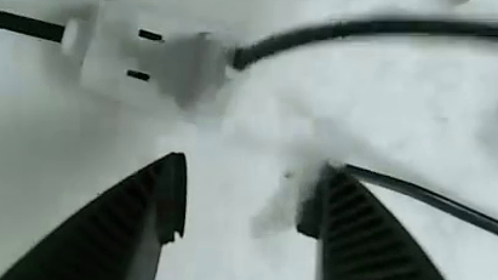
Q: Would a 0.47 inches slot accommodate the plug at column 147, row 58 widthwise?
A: No
